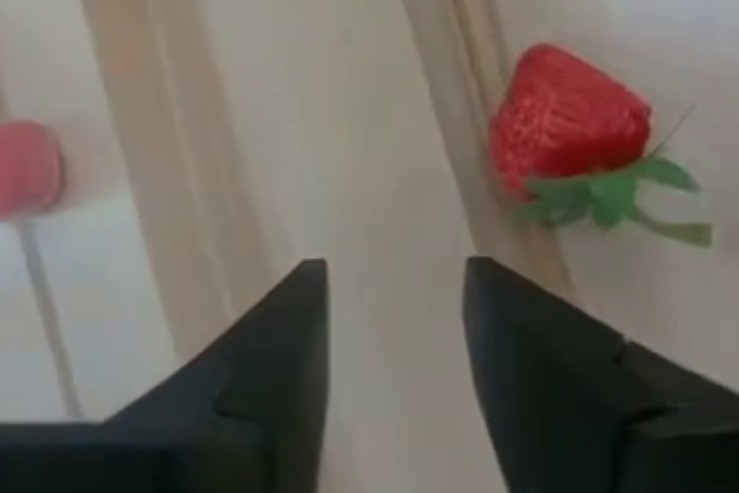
1. I'd like to know the width of the red strawberry at 569,127.
[1] 0.047m
[2] 0.028m
2
2. what depth is the red strawberry at 569,127 at
[1] 0.135m
[2] 0.296m
[3] 0.650m
1
